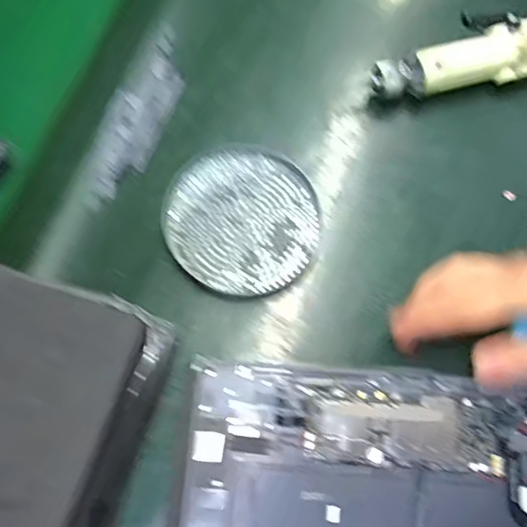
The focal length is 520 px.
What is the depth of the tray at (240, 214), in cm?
39.4
